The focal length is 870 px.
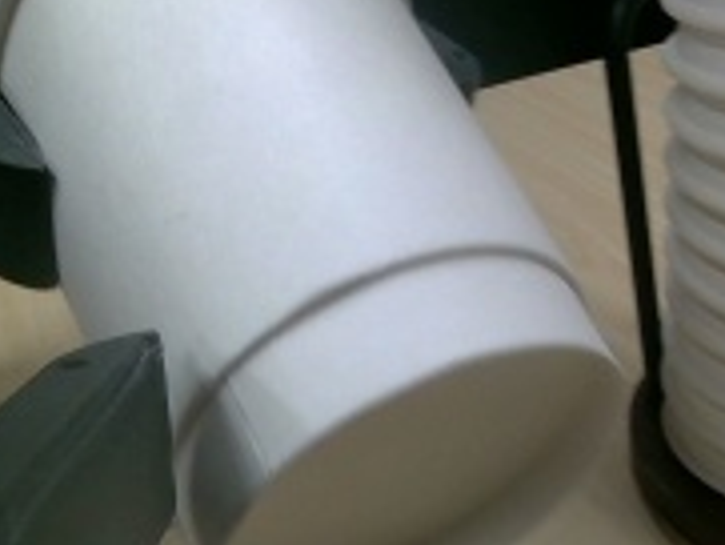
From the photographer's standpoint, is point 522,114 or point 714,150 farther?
point 522,114

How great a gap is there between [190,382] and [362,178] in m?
0.03

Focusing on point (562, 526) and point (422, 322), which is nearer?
point (422, 322)

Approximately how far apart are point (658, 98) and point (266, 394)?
46.0cm

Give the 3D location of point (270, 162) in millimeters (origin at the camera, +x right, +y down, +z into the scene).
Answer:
(-11, -13, 110)

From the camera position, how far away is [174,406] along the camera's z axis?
95mm

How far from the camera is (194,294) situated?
106 millimetres

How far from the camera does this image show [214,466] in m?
0.09

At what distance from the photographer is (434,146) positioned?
11.5 centimetres

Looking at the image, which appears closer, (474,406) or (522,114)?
(474,406)

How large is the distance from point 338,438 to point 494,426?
24 millimetres

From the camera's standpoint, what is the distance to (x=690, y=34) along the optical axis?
0.18 meters

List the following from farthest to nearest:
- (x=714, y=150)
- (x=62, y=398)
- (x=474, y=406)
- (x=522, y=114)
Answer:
(x=522, y=114), (x=714, y=150), (x=474, y=406), (x=62, y=398)

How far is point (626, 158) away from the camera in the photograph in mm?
217

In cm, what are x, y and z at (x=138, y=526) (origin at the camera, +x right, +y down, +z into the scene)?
(-2.2, 2.5, 8.6)

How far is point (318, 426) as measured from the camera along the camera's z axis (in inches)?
3.79

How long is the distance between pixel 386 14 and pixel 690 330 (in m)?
0.11

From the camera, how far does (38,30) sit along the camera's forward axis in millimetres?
135

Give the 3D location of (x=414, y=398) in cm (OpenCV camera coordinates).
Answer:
(0.6, 1.4, 9.8)

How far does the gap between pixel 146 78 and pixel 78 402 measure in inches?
2.17

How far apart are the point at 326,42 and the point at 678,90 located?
10.1 centimetres

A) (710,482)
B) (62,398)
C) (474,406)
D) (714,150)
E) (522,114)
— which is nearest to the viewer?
(62,398)

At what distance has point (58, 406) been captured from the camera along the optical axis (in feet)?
0.26
